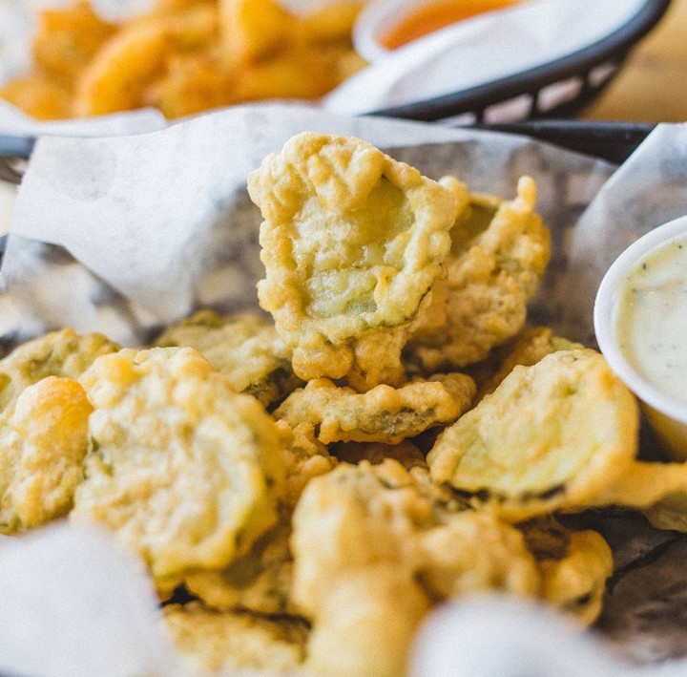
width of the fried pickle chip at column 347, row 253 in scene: 4 centimetres
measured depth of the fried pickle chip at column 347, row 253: 24 centimetres
